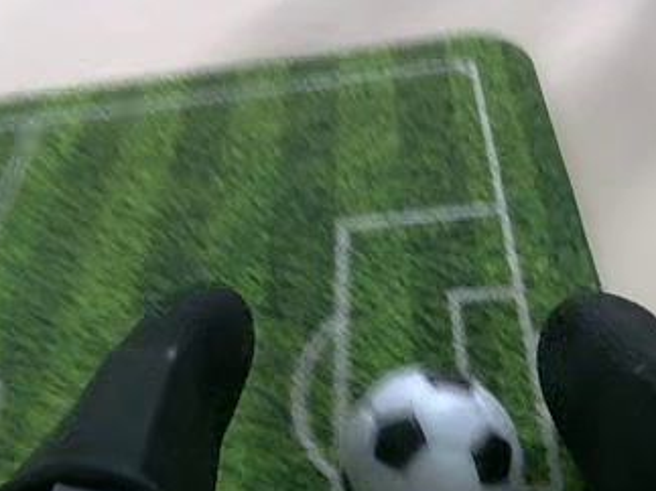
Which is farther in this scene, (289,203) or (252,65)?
(252,65)

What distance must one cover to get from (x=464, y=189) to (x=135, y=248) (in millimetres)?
69

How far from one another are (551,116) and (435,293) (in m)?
0.057

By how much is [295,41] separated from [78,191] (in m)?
0.072

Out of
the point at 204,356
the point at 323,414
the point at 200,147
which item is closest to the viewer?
the point at 204,356

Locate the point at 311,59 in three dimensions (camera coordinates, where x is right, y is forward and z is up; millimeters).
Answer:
(-4, 211, 48)

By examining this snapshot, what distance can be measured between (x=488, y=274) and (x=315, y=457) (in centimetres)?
4.6

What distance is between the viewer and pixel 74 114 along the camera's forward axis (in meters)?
0.215

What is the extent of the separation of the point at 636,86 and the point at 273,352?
102 mm

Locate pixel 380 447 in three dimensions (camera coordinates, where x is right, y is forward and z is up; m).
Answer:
(0.007, 0.102, -0.026)

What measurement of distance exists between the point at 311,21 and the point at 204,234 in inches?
3.46

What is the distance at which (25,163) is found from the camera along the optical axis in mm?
203

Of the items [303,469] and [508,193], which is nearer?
[303,469]

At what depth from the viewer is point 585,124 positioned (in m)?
0.170

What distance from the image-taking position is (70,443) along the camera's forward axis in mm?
70

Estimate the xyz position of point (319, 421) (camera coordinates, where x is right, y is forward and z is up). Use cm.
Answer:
(-0.1, 12.3, -2.7)

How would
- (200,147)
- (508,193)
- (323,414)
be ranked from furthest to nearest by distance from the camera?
(200,147)
(508,193)
(323,414)

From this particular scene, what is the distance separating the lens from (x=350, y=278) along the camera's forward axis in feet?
0.485

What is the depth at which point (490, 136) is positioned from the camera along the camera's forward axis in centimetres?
17.1

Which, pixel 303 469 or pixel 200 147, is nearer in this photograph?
pixel 303 469

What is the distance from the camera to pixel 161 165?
0.621 ft

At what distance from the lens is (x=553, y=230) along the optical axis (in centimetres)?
14.7

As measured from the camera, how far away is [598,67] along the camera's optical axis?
0.606ft
